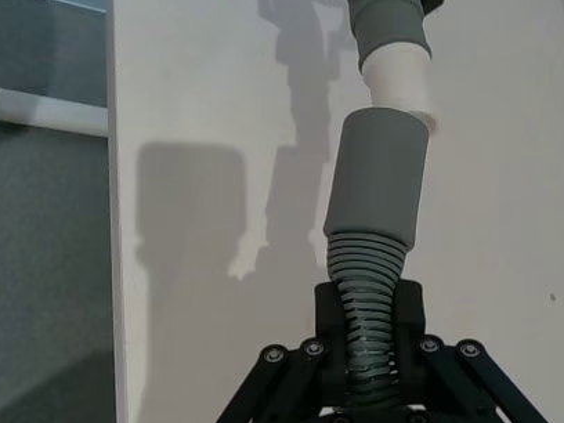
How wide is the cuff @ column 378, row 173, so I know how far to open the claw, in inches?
roughly 1.1 inches
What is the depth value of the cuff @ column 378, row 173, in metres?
The depth is 0.175 metres.
